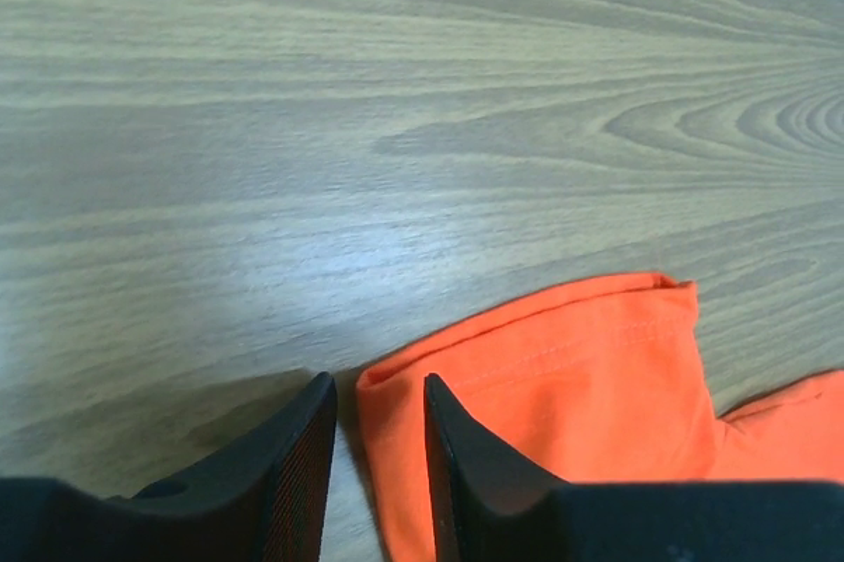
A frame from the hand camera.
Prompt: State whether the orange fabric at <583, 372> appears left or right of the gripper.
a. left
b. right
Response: b

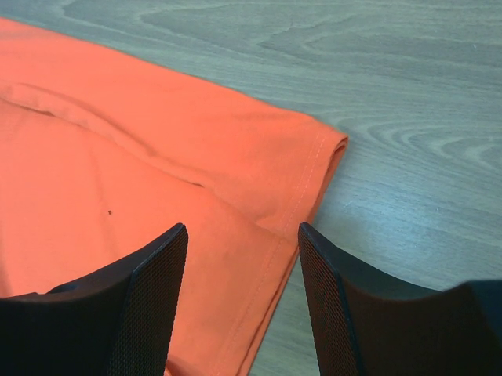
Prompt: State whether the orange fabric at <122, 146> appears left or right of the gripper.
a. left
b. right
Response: a

